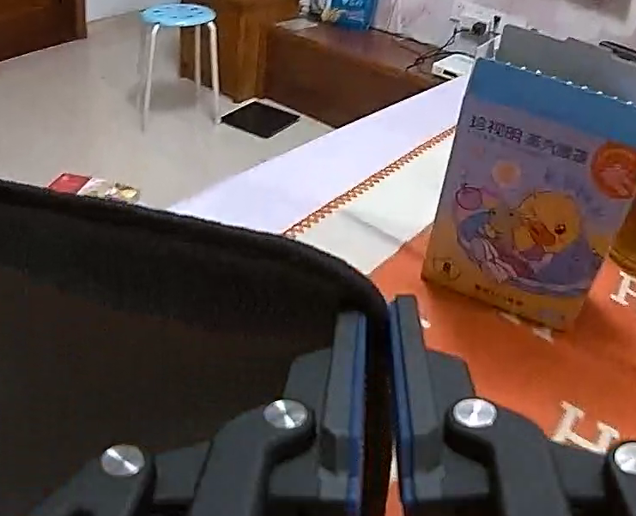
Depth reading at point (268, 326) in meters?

0.14

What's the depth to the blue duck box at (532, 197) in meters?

0.31

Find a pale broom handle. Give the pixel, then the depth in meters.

not in frame

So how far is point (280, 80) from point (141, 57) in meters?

0.97

